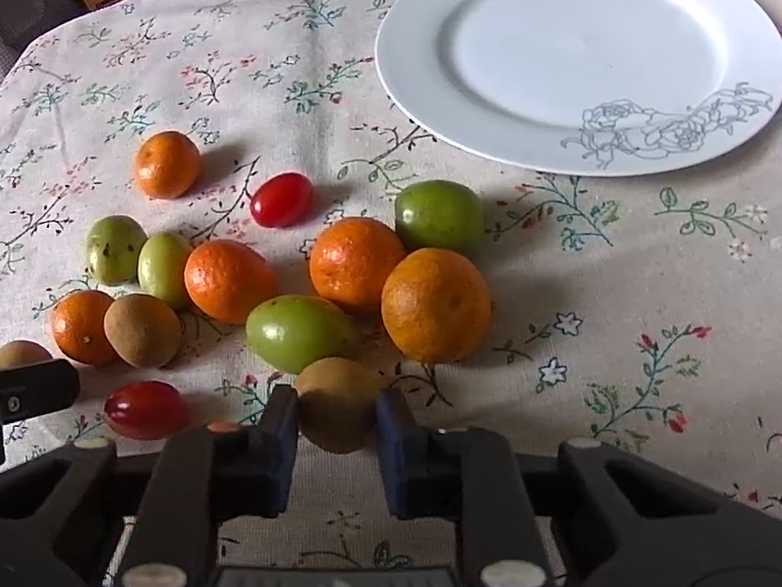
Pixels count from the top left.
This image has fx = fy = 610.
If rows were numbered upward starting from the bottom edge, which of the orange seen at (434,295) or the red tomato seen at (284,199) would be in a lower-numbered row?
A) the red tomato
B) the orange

B) the orange

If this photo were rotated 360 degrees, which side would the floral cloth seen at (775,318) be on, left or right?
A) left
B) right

B) right

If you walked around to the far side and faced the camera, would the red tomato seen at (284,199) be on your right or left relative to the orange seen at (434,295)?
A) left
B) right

B) right

